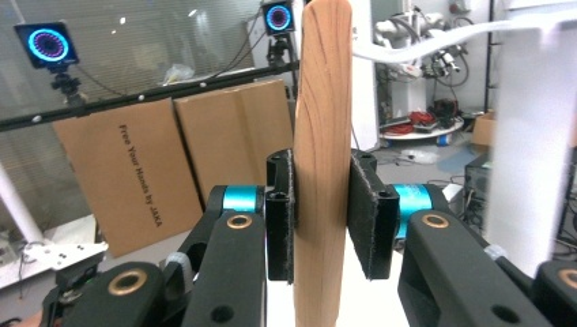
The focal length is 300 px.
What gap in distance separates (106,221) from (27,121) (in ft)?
3.345

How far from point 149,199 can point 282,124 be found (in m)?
1.054

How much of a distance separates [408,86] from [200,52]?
2.102 metres

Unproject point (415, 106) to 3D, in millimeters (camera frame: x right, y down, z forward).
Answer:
(1356, -596, 3144)

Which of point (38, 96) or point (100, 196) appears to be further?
point (38, 96)

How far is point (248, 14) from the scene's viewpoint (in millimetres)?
2948

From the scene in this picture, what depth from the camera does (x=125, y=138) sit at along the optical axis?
5.926 ft

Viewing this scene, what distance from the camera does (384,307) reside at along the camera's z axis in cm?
48.5

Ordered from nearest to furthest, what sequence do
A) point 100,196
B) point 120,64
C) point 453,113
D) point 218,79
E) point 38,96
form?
point 218,79
point 100,196
point 38,96
point 120,64
point 453,113

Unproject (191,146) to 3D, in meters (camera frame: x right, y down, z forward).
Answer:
(-0.640, -0.108, 1.943)

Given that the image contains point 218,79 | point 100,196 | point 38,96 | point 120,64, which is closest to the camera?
point 218,79

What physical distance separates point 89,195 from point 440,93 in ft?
11.330

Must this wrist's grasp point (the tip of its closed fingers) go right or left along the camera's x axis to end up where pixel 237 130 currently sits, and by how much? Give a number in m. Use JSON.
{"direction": "left", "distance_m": 0.360}

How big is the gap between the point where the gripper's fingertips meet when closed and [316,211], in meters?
0.019

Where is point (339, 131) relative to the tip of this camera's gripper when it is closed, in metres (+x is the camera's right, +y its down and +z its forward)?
(0.007, -0.016, -0.021)

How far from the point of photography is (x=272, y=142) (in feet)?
7.160

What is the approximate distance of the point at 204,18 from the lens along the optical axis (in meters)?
2.766

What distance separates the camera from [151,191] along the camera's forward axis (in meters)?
1.944

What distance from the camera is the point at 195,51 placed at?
279.5 cm

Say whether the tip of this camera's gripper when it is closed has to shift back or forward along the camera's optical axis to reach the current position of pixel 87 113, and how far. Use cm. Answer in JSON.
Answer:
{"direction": "forward", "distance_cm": 99.3}

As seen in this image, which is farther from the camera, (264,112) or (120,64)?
(120,64)

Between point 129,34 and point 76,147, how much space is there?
51.69 inches

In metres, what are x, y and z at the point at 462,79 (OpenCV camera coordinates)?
(1.847, -0.886, 3.129)

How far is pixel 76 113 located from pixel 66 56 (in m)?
0.199

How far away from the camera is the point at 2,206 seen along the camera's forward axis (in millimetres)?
1920

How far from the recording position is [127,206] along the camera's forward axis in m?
1.894

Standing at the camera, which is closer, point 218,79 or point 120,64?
point 218,79
